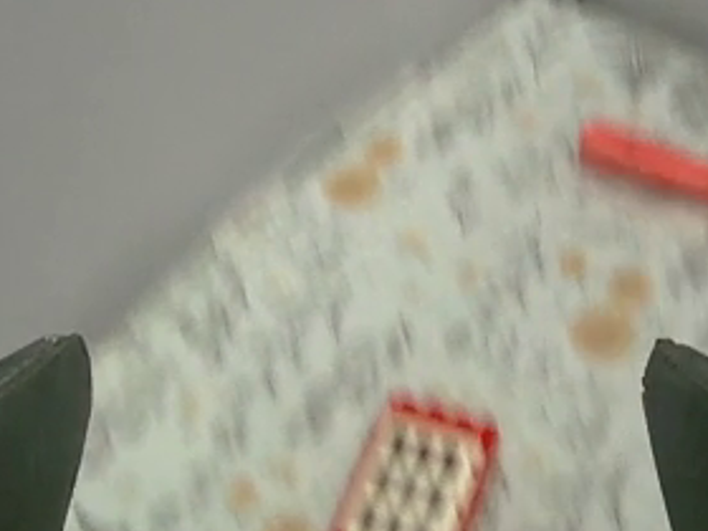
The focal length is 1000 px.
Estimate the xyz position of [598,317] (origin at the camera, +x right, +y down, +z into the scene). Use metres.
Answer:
(0.150, 0.032, 0.608)

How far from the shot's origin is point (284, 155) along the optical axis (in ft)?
2.325

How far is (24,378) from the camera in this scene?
0.125m

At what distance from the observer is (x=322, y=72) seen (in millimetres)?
692

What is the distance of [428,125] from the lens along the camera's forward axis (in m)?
0.722

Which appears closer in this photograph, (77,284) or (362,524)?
(362,524)

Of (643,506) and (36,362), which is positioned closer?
(36,362)

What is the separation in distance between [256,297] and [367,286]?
0.072 meters

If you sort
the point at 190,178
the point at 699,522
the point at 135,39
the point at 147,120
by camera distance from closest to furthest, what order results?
the point at 699,522 < the point at 135,39 < the point at 147,120 < the point at 190,178

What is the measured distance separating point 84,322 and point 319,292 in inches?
5.91

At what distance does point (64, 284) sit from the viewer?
1.983 feet

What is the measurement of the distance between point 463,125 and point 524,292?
154mm

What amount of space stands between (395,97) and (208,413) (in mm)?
286

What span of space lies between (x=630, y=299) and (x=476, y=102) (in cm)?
20.3

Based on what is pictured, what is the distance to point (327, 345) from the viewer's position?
0.614m

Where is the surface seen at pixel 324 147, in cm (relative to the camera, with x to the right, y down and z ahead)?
(-2.1, -8.5, 71.9)

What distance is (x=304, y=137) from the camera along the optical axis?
0.714 m

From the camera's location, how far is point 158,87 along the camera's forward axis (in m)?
0.582

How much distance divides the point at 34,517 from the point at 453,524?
39.6cm

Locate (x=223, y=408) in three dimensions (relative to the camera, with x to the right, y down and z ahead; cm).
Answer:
(-7.7, 8.5, 59.4)

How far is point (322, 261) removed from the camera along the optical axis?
65.5 centimetres

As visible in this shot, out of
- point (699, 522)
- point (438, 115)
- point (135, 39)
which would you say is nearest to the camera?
point (699, 522)
